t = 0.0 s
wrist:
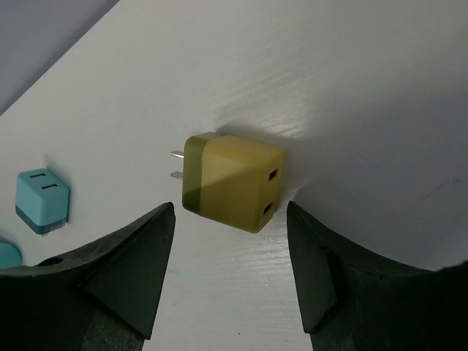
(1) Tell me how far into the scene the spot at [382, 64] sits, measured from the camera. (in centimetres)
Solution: 11.6 centimetres
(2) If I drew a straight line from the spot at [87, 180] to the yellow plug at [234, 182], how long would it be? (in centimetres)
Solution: 16.3 centimetres
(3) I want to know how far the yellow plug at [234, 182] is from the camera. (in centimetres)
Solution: 13.3 centimetres
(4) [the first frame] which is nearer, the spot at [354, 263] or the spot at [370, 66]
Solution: the spot at [354, 263]
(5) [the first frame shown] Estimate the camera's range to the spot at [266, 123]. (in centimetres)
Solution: 14.7 centimetres
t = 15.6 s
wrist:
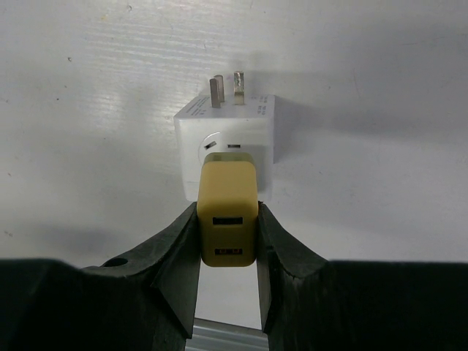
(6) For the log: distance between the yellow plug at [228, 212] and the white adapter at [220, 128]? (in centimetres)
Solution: 5.9 centimetres
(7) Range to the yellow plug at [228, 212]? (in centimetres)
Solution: 12.4 centimetres
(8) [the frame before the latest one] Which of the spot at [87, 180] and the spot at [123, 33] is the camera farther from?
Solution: the spot at [87, 180]
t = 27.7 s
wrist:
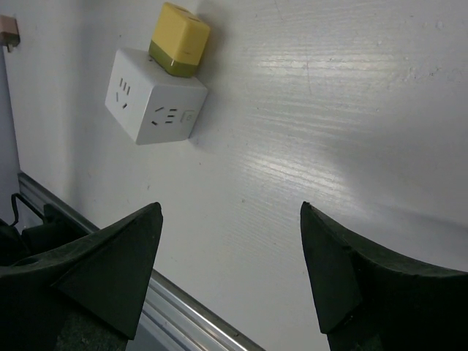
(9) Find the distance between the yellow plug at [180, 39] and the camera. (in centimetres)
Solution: 22.2 centimetres
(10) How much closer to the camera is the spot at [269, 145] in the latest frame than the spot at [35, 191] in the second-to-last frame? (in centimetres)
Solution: 5.6 centimetres
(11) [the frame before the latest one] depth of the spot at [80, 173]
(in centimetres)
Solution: 26.5 centimetres
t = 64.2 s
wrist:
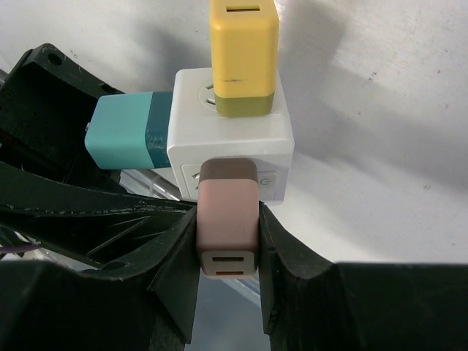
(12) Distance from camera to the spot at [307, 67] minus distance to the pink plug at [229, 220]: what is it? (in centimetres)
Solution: 4.7 centimetres
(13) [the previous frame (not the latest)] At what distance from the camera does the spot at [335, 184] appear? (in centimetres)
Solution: 19.7 centimetres
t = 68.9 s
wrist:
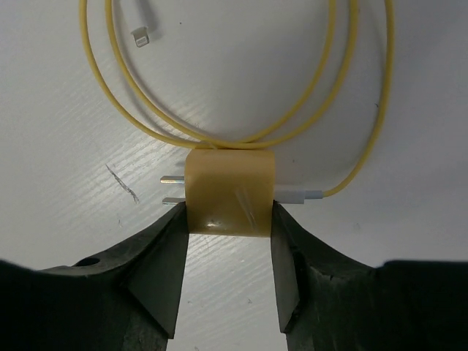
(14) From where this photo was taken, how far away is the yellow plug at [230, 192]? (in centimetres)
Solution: 13.3 centimetres
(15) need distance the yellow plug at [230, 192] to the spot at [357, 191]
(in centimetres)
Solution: 7.1 centimetres
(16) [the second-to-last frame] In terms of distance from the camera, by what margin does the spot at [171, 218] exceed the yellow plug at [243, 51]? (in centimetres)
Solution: 5.8 centimetres
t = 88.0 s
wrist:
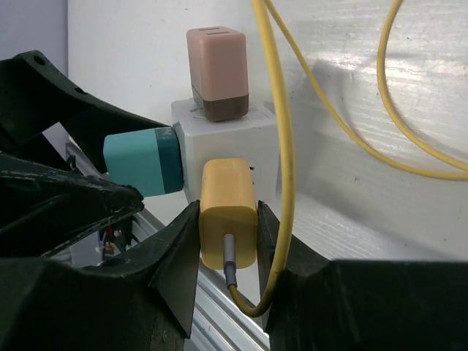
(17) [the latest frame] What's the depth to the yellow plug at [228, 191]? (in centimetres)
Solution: 13.5 centimetres
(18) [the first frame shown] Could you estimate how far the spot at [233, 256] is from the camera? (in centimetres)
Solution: 18.1 centimetres
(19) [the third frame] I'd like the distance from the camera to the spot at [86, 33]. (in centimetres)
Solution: 38.3 centimetres
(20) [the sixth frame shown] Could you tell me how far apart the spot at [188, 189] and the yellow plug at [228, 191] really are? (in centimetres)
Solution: 4.9 centimetres
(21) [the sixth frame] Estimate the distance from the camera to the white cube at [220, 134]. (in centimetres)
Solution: 15.9 centimetres
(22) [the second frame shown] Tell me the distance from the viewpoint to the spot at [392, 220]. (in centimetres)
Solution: 24.8 centimetres
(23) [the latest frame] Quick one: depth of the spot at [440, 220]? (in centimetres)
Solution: 14.5 centimetres
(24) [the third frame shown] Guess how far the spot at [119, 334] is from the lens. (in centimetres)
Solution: 10.0 centimetres
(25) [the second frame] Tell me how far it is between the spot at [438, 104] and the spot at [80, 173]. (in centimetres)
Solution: 29.9 centimetres
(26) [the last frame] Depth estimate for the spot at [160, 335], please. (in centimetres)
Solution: 7.5 centimetres
